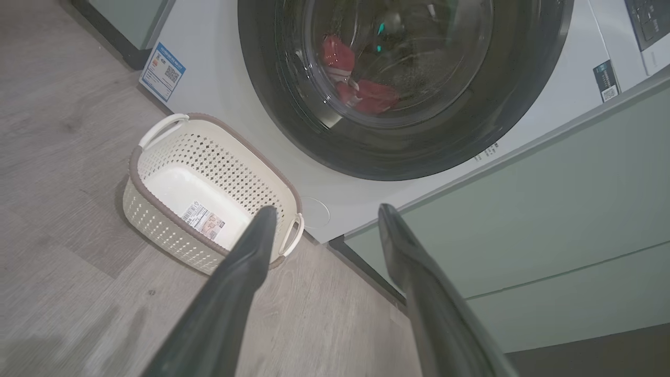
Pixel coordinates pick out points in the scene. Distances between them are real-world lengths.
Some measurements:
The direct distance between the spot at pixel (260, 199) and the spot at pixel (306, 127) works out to 0.231 meters.
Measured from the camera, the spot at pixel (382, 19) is 0.481 meters away.
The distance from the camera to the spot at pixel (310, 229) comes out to 0.762 meters.
